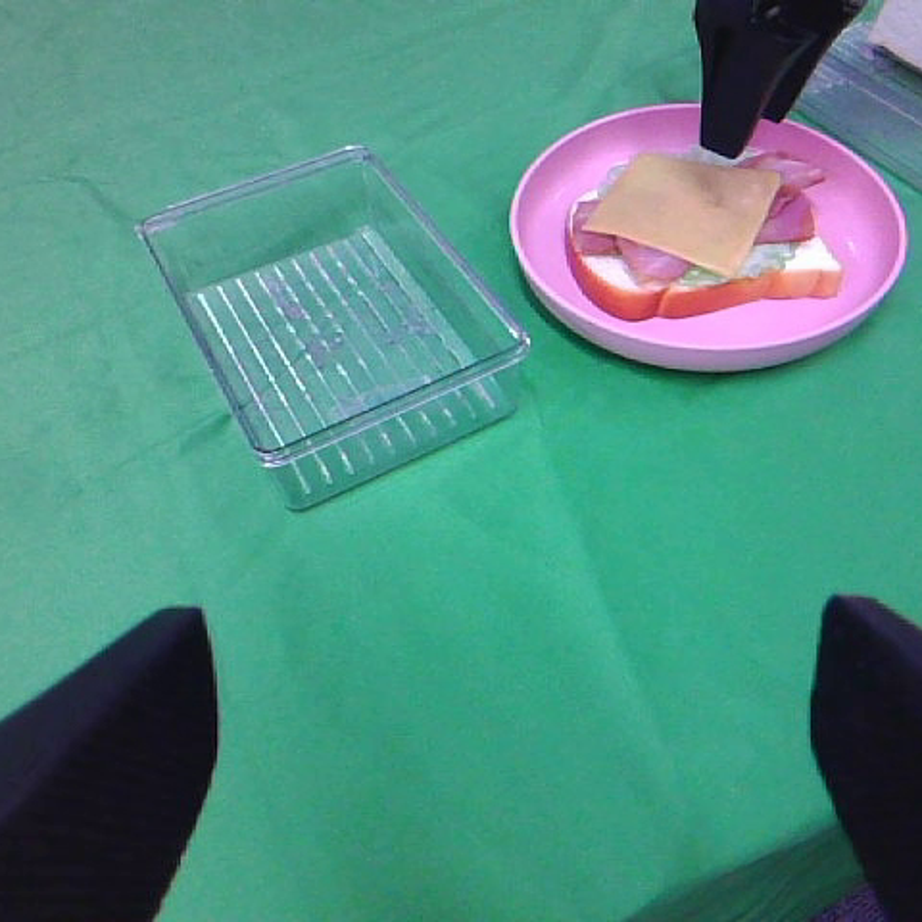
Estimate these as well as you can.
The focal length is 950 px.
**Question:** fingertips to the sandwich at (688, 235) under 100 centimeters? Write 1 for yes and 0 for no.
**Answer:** 1

